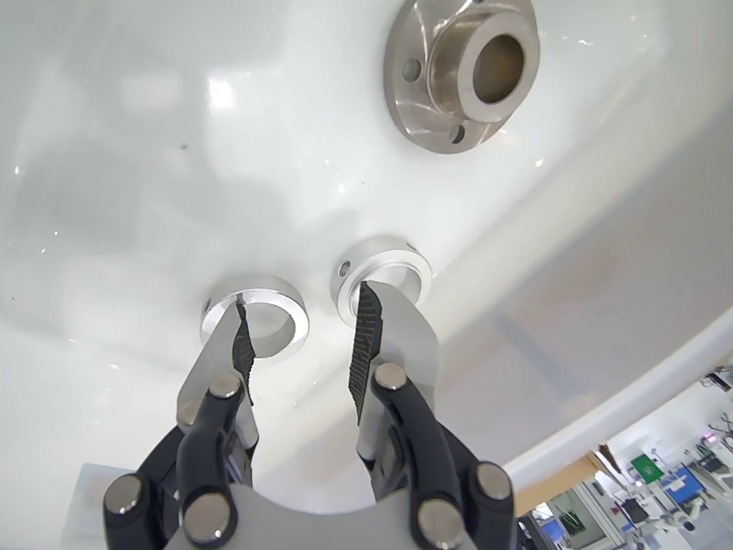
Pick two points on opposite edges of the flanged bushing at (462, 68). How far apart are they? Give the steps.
Physical size ≈ 4.7 cm
Edge pixels: (383, 68), (538, 68)
Apparent size = 538 − 383 = 155 px
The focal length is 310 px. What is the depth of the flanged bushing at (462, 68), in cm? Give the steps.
Depth = focal length × physical size / apparent size = 310 × 4.7 / 155 = 9.4 cm
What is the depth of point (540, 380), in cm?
16.2
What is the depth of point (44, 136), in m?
0.09
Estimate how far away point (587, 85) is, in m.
0.12
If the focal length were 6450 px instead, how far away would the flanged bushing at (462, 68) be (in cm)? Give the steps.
Depth = focal length × physical size / apparent size = 6450 × 4.7 / 155 = 195.6 cm
